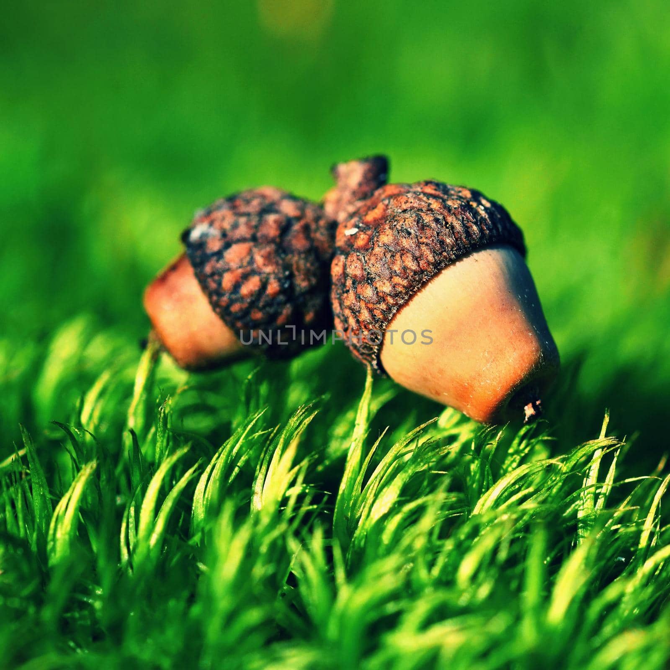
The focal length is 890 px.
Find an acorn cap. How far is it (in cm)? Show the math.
Location: (406, 253)
Endpoints: (333, 313), (478, 191)
Size in the image = √((478 − 333)² + (313 − 191)²) = 189 px
Physical size ≈ 1.4 cm
Depth = focal length × physical size / size in the image = 890 × 1.4 / 189 = 6.6 cm
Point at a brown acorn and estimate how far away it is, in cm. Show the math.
Location: (444, 298)
Endpoints: (337, 167), (536, 415)
Size in the image = √((536 − 337)² + (415 − 167)²) = 318 px
Physical size ≈ 2.3 cm
Depth = focal length × physical size / size in the image = 890 × 2.3 / 318 = 6.4 cm
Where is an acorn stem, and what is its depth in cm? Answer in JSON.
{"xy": [354, 185], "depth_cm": 7.4}
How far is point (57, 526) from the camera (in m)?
0.059
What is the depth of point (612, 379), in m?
0.083
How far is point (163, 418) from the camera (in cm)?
6.5
